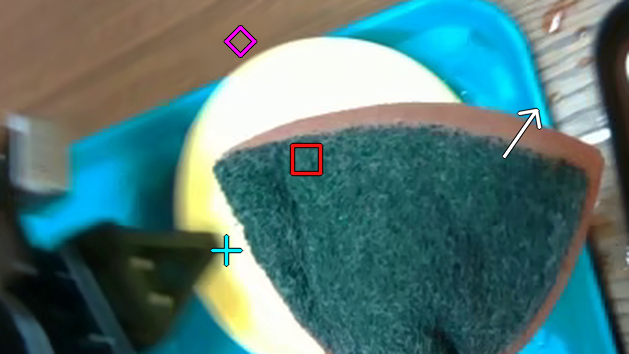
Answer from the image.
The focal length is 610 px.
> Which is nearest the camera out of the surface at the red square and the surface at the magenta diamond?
surface at the red square
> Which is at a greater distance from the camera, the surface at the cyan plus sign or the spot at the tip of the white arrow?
surface at the cyan plus sign
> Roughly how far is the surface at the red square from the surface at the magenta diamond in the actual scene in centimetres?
31.5
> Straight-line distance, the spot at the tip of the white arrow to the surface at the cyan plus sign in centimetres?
19.9
